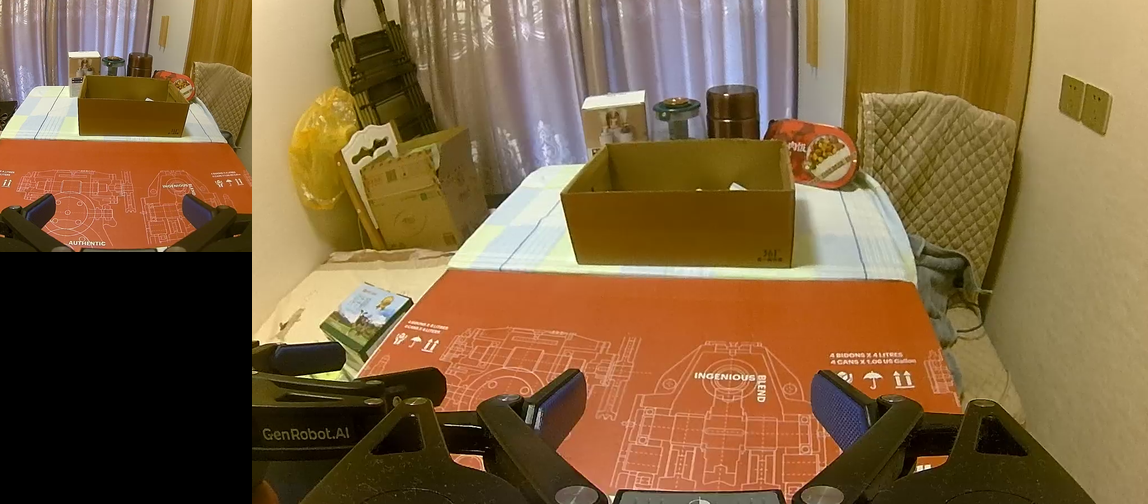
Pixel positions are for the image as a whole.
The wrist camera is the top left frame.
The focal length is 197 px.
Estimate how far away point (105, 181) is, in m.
0.459
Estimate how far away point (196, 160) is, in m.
0.543
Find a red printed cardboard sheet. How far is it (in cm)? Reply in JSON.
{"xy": [114, 170], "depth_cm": 49.2}
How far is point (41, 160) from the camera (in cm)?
49.8
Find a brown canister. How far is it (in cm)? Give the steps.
Location: (140, 64)
Opposite edges: (127, 64), (152, 65)
Apparent span = √((152 - 127)² + (65 - 64)²) = 25 px
Actual span ≈ 10.6 cm
Depth = focal length · actual span / apparent span = 197 · 10.6 / 25 = 83.5 cm
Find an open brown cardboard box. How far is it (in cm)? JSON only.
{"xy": [133, 117], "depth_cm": 56.8}
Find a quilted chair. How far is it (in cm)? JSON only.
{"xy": [223, 91], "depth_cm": 91.1}
